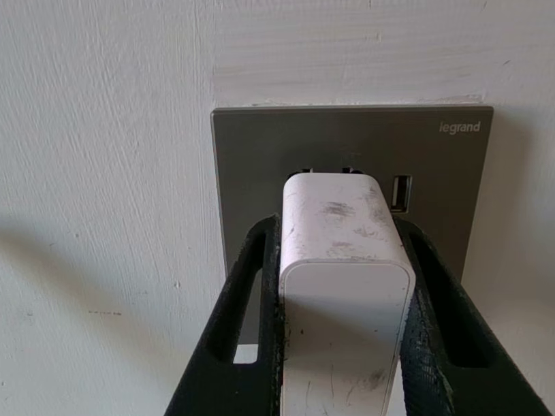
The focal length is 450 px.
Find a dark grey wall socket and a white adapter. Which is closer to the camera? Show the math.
Dark grey wall socket: pixel (413, 145), depth ≈ 14.8 cm
White adapter: pixel (346, 276), depth ≈ 9.6 cm
Comparison: 9.6 < 14.8
Closer: white adapter
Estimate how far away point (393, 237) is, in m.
0.10
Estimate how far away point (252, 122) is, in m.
0.14
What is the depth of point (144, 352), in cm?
19.3
